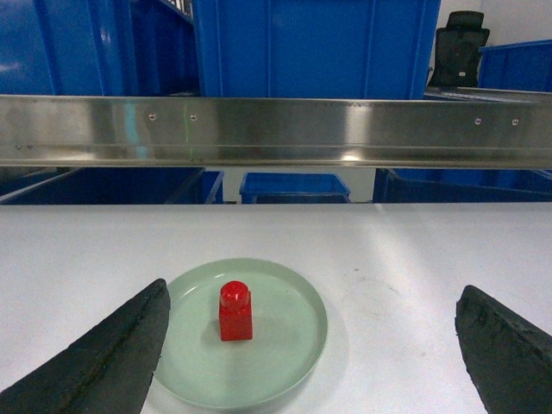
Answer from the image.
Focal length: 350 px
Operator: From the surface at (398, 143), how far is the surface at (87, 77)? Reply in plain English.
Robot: The distance of the surface at (398, 143) from the surface at (87, 77) is about 44.1cm.
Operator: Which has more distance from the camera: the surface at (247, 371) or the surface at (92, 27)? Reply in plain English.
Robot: Between the surface at (247, 371) and the surface at (92, 27), the one that lies farther from the camera is the surface at (92, 27).
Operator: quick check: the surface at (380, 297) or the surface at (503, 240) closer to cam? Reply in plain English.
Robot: Of the surface at (380, 297) and the surface at (503, 240), the shallower in depth is the surface at (380, 297).
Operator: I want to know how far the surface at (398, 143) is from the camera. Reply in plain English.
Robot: Relative to the camera, the surface at (398, 143) sits at a depth of 51.0cm.
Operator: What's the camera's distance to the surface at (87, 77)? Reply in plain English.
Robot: The picture puts the surface at (87, 77) at a depth of 45.6cm.
